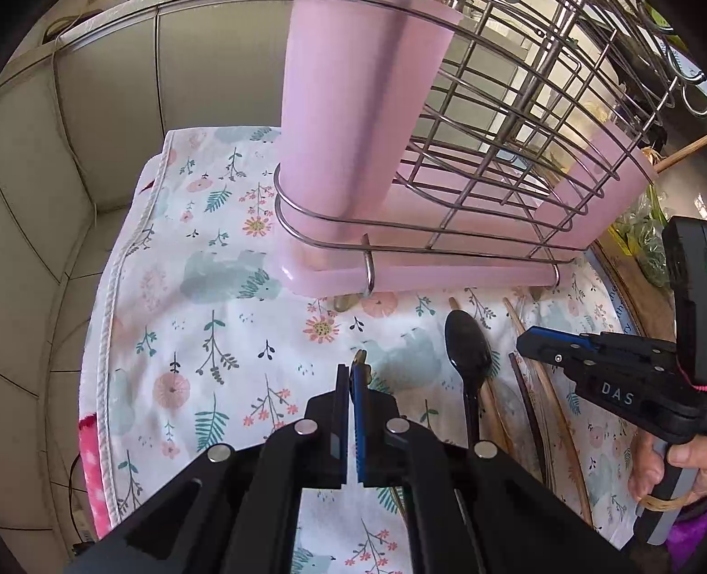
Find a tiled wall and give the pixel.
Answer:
(59, 175)

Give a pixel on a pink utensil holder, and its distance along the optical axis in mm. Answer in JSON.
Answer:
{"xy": [354, 107], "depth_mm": 85}

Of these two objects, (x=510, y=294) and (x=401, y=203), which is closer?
(x=401, y=203)

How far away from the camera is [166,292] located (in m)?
0.145

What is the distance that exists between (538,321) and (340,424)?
0.693ft

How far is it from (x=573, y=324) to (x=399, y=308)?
196mm

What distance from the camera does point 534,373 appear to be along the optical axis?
0.582ft

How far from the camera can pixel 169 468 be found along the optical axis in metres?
0.098

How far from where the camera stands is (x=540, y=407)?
163mm

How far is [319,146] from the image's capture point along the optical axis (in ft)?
0.333

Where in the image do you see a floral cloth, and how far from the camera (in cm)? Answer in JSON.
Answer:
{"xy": [195, 288], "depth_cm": 15.4}

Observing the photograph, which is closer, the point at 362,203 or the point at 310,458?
the point at 310,458

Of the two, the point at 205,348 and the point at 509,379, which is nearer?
the point at 205,348

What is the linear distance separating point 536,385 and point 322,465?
0.185 metres

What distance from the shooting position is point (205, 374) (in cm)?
13.2

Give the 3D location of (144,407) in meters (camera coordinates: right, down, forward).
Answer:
(-0.113, 0.063, 0.109)

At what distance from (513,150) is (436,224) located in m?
0.079

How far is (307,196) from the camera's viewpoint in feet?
0.410

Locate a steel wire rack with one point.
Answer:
(512, 152)

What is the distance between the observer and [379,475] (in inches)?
2.51

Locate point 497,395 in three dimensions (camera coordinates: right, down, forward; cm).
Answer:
(9.8, 7.2, 16.0)
